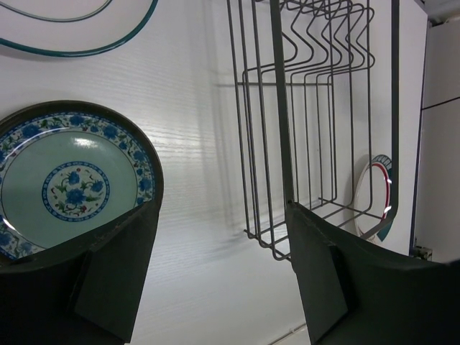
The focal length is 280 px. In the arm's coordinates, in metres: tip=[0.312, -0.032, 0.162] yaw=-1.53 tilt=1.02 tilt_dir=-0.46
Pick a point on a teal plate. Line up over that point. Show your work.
Teal plate: at (79, 165)
Going straight down, the gripper lands at: (124, 189)
Offset right in the picture ≈ -0.039 m
Offset up in the picture ≈ 0.024 m
Picture right, in the arm's axes = (cos(yaw), sin(yaw)) = (cos(-1.53), sin(-1.53)) = (0.041, -0.999)
Picture up, in the arm's axes = (-sin(yaw), cos(yaw)) = (0.999, 0.041)
Move = offset right × picture right + offset up × picture up = -0.039 × (0.041, -0.999) + 0.024 × (0.999, 0.041) = (0.022, 0.040) m
Target = tip + move = (0.312, -0.032) + (0.022, 0.040) = (0.334, 0.008) m
Distance to move = √(0.022² + 0.040²) = 0.046 m
Lined up already (within 0.02 m)? 0.046 ≥ 0.02, so no
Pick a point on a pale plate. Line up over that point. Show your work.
Pale plate: at (54, 28)
Going straight down, the gripper lands at: (124, 189)
Offset right in the picture ≈ -0.056 m
Offset up in the picture ≈ 0.136 m
Picture right, in the arm's axes = (cos(yaw), sin(yaw)) = (cos(-1.53), sin(-1.53)) = (0.041, -0.999)
Picture up, in the arm's axes = (-sin(yaw), cos(yaw)) = (0.999, 0.041)
Move = offset right × picture right + offset up × picture up = -0.056 × (0.041, -0.999) + 0.136 × (0.999, 0.041) = (0.134, 0.062) m
Target = tip + move = (0.312, -0.032) + (0.134, 0.062) = (0.446, 0.030) m
Distance to move = √(0.134² + 0.062²) = 0.148 m
Lined up already (within 0.02 m)? 0.148 ≥ 0.02, so no
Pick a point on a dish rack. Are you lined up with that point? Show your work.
Dish rack: at (304, 59)
Going straight down, the gripper lands at: (124, 189)
Offset right in the picture ≈ 0.271 m
Offset up in the picture ≈ 0.184 m
Picture right, in the arm's axes = (cos(yaw), sin(yaw)) = (cos(-1.53), sin(-1.53)) = (0.041, -0.999)
Picture up, in the arm's axes = (-sin(yaw), cos(yaw)) = (0.999, 0.041)
Move = offset right × picture right + offset up × picture up = 0.271 × (0.041, -0.999) + 0.184 × (0.999, 0.041) = (0.195, -0.263) m
Target = tip + move = (0.312, -0.032) + (0.195, -0.263) = (0.507, -0.295) m
Distance to move = √(0.195² + (-0.263)²) = 0.327 m
Lined up (within 0.02 m)? 0.327 ≥ 0.02, so no
